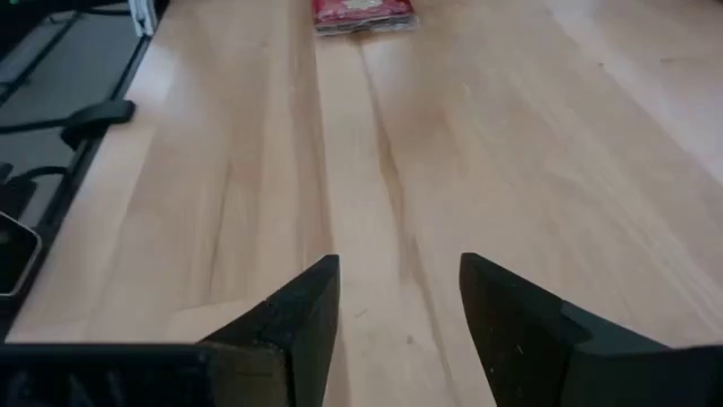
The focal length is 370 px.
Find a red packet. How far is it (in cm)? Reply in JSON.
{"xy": [334, 20], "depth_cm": 36.5}
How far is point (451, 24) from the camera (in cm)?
36.4
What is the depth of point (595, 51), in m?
0.312
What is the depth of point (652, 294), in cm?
17.9
